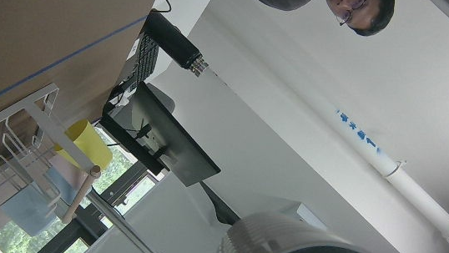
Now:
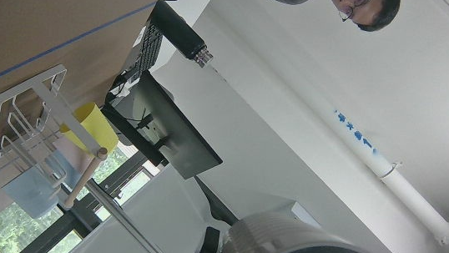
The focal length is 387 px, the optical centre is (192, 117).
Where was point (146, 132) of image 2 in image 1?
[146, 141]
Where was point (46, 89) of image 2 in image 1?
[38, 109]
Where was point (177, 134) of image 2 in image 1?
[175, 143]
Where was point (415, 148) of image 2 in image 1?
[419, 145]
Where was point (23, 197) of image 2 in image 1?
[20, 215]
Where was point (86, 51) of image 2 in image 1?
[78, 68]
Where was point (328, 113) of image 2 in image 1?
[330, 114]
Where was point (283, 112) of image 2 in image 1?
[285, 114]
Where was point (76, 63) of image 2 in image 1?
[68, 80]
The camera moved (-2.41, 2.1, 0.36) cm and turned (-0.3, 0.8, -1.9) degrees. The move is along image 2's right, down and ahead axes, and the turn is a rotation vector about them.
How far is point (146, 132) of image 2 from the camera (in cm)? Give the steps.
Same point in image 1: (146, 141)
Lens distortion: small
Corrected for the turn = (146, 141) rotated by (0.3, -0.8, 1.9) degrees = (140, 137)
Disparity in x = 140 − 146 = -6 px, too small to triangulate
Estimated depth ≈ 143.3 cm
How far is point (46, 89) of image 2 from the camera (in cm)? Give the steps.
Same point in image 1: (38, 109)
Lens distortion: small
Corrected for the turn = (38, 109) rotated by (0.3, -0.8, 1.9) degrees = (32, 102)
Disparity in x = 32 − 46 = -14 px
Pixels from centre = 32 − 192 = -160 px
Depth = (focal length × move right − pixels from centre × move ahead) / disparity = (387 × (-2.41) − (-160) × 0.36) / (-14) = (-932.67 − (-57.6)) / (-14) = -875.07 / (-14) = 62.5 cm
